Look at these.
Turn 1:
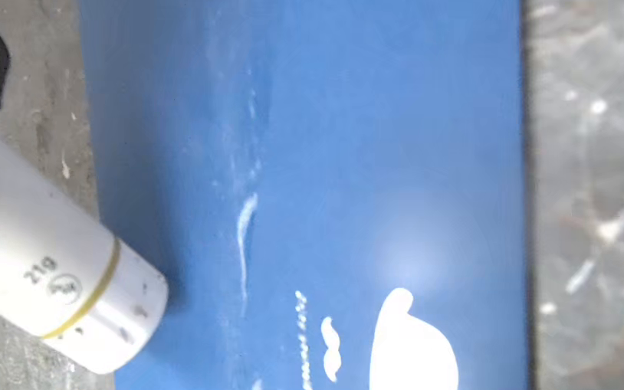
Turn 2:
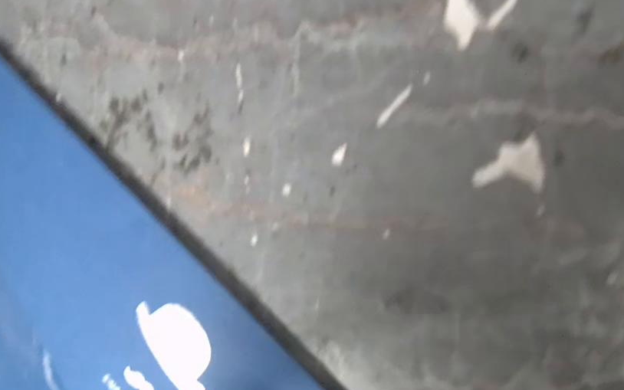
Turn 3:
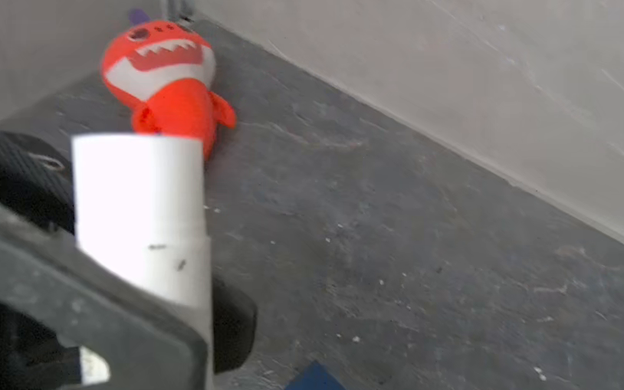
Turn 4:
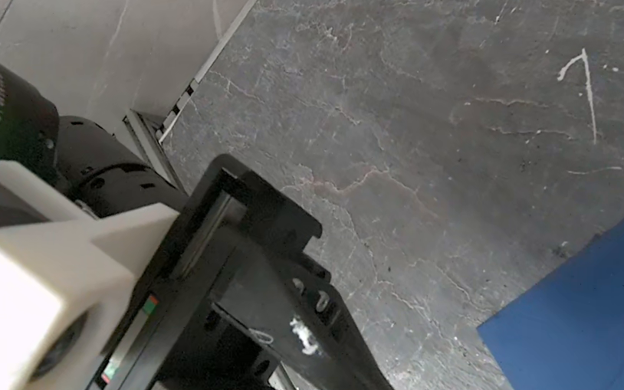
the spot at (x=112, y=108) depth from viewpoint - 70.0 cm
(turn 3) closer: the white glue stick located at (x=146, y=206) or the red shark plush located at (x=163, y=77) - the white glue stick
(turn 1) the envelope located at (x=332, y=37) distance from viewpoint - 8.7 cm
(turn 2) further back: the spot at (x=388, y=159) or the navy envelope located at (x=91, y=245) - the navy envelope located at (x=91, y=245)
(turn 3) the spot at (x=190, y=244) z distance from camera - 9.5 cm
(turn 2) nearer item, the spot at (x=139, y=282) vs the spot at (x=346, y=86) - the spot at (x=346, y=86)
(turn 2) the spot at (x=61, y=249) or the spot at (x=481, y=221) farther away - the spot at (x=61, y=249)
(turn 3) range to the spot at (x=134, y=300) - 8.5 cm
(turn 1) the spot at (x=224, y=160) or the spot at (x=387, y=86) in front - the spot at (x=387, y=86)
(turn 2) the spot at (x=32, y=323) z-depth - 13.6 cm
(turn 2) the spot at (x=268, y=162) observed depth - 10.5 cm
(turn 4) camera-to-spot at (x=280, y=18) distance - 59.3 cm
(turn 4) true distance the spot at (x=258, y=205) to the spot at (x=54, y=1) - 53.9 cm
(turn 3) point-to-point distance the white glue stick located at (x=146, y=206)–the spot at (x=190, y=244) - 1.0 cm
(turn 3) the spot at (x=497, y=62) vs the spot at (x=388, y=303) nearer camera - the spot at (x=388, y=303)
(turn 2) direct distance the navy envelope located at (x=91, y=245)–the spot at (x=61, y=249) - 1.0 cm
